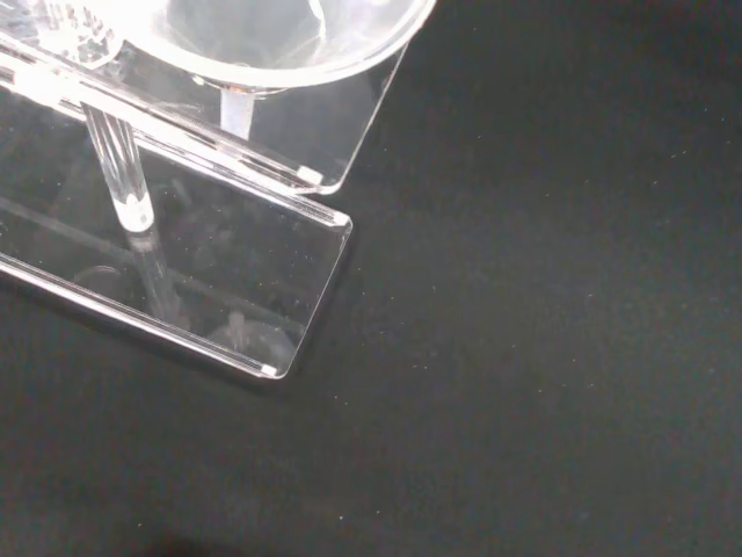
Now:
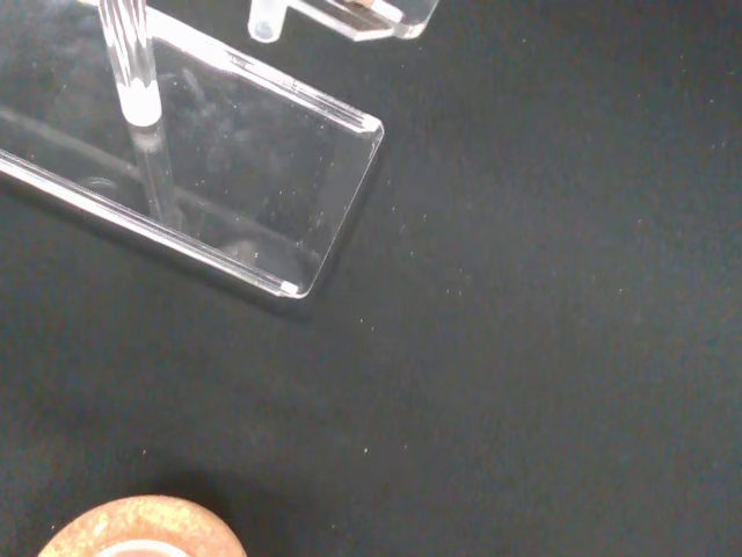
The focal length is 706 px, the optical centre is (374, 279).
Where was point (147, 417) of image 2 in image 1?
[143, 494]
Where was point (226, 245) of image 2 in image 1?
[213, 333]
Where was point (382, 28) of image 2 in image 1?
[307, 187]
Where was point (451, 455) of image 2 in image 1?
[421, 519]
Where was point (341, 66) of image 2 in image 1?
hidden
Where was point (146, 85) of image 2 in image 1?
[139, 199]
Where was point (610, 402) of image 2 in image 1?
[568, 463]
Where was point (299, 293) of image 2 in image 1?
[278, 374]
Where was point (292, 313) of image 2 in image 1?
[274, 393]
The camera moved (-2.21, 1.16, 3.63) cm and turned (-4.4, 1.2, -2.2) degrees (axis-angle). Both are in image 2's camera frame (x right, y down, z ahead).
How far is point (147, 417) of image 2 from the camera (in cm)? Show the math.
Same point in image 1: (143, 494)
Lens distortion: small
Corrected for the turn = (143, 494) rotated by (4.4, -1.2, 2.2) degrees = (124, 428)
Disparity in x = 124 − 147 = -23 px
Pixels from centre = 124 − 374 = -250 px
Depth = (focal length × move right − pixels from centre × move ahead) / disparity = (706 × (-2.21) − (-250) × 3.63) / (-23) = (-1560.26 − (-907.5)) / (-23) = -652.76 / (-23) = 28.4 cm
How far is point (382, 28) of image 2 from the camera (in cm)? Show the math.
Same point in image 1: (307, 187)
Lens distortion: small
Corrected for the turn = (307, 187) rotated by (4.4, -1.2, 2.2) degrees = (296, 128)
Disparity in y = 128 − 28 = 100 px
Pixels from centre = 128 − 279 = -151 px
Depth = (focal length × move down − pixels from centre × move ahead) / disparity = (706 × 1.16 − (-151) × 3.63) / 100 = (818.96 − (-548.13)) / 100 = 1367.09 / 100 = 13.7 cm
